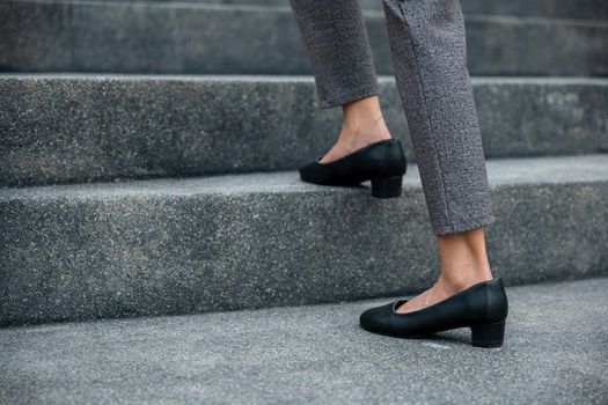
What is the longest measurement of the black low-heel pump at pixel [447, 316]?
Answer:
0.24 metres
